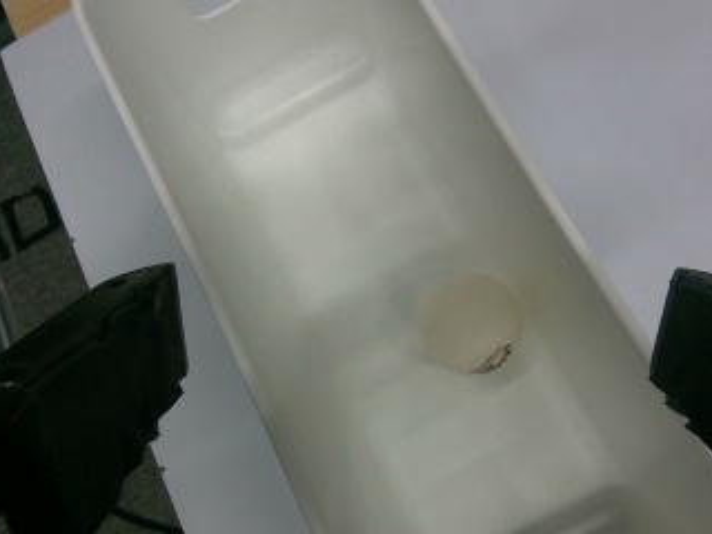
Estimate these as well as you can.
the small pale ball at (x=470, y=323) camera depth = 206 millimetres.
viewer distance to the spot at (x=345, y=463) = 207 millimetres.
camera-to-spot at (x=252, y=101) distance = 240 millimetres.
